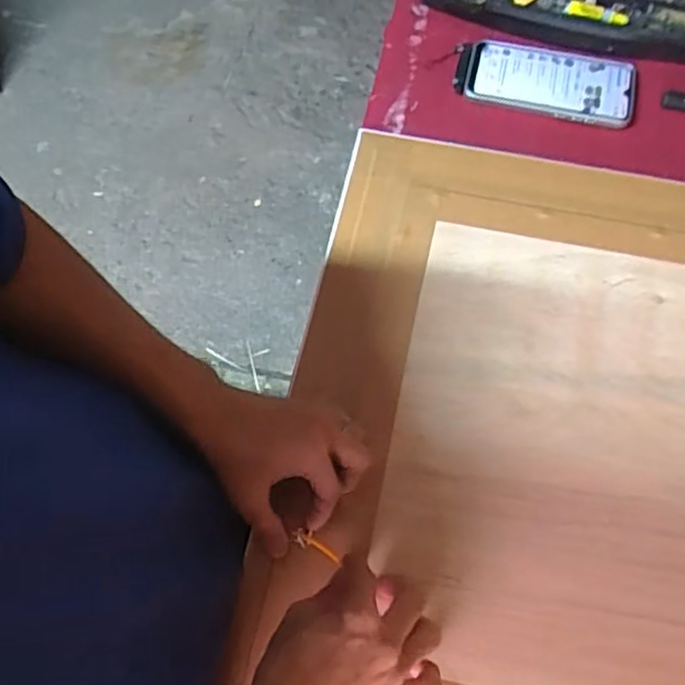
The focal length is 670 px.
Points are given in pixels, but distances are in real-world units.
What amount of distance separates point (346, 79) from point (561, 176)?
1.24 m

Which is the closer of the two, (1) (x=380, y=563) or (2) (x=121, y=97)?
(1) (x=380, y=563)

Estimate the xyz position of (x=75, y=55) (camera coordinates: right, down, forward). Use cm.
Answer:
(-70.0, -75.4, 175.4)

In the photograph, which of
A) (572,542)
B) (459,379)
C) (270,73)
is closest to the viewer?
(572,542)

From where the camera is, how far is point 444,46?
67.5 cm

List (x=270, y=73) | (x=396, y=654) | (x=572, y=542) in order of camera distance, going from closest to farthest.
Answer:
(x=396, y=654)
(x=572, y=542)
(x=270, y=73)

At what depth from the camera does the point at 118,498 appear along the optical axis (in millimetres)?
314

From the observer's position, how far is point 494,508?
0.48 meters

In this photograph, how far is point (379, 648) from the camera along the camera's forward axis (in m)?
0.38

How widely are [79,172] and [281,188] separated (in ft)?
1.57

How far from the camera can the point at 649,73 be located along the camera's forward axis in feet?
2.14

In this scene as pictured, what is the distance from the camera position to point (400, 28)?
694 millimetres

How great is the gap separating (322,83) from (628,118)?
1.18m

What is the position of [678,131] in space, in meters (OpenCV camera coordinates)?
(0.317, -0.199, 0.631)

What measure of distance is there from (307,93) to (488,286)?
1278mm

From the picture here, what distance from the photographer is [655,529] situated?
0.47 m

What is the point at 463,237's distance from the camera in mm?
573

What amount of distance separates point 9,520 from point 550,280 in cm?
44.4

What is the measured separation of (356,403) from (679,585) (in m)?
0.26

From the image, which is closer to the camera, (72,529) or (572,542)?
(72,529)

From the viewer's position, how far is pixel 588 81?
653 millimetres

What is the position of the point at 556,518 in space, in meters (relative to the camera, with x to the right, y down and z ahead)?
(0.153, 0.126, 0.480)
